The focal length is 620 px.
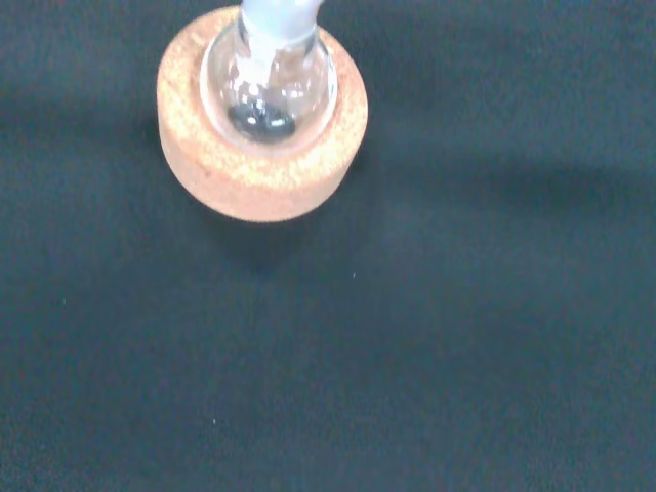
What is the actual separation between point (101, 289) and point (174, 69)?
8.2 cm

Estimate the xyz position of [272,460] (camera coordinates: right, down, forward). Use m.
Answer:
(-0.020, 0.074, 0.216)

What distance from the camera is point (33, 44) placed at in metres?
0.248

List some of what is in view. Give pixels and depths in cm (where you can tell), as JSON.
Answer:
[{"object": "flask", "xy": [269, 86], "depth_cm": 21.4}, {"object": "cork ring", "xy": [258, 182]}]

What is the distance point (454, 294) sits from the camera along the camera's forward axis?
0.254 m

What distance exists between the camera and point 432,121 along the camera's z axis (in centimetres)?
28.1

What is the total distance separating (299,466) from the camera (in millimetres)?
218

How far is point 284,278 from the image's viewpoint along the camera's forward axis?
0.787ft

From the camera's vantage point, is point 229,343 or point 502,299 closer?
point 229,343

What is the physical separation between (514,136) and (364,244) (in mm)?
93

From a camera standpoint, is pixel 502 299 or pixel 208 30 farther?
pixel 502 299

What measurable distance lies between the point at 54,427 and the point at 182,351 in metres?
0.046

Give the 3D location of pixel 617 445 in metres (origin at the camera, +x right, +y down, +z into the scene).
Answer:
(0.112, 0.078, 0.248)

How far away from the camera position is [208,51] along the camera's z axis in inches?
8.76

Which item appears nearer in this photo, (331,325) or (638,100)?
(331,325)

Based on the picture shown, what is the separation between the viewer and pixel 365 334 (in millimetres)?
239

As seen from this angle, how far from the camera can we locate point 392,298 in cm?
24.7

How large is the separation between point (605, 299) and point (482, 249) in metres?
0.058
